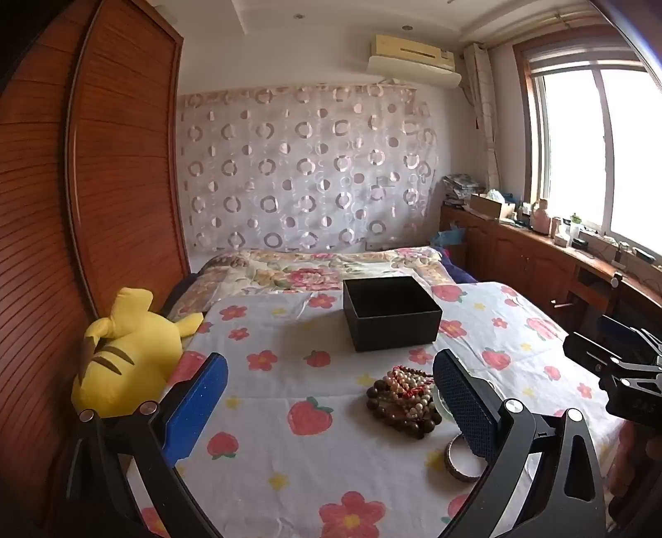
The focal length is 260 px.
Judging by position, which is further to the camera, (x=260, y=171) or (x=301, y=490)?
(x=260, y=171)

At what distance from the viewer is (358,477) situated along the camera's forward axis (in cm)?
18.3

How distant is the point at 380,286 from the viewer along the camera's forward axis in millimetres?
449

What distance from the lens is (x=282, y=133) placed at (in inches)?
72.54

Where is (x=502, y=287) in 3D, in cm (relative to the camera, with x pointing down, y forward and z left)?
(1.4, 52.7, -42.6)

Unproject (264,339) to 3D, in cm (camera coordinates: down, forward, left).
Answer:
(9.2, 38.5, 10.4)

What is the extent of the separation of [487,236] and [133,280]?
85.43 inches

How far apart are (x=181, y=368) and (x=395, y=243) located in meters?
2.234

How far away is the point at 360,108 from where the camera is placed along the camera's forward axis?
1.813m

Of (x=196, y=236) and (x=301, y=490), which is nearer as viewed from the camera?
(x=301, y=490)

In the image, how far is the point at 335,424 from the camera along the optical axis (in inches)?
9.56

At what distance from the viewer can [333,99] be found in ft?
5.781

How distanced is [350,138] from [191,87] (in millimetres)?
1550

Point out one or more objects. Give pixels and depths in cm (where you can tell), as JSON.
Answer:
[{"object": "silver bangle", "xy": [461, 462]}, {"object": "wooden wardrobe", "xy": [104, 166]}, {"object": "yellow plush toy", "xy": [124, 352], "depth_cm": 44.7}, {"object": "floral quilt", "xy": [315, 269], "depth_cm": 137.7}, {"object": "open black box", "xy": [391, 313]}]

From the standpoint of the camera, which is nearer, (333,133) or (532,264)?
(532,264)

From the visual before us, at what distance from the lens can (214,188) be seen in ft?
6.378

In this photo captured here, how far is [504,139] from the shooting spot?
160.8 centimetres

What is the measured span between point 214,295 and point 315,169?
4.815 ft
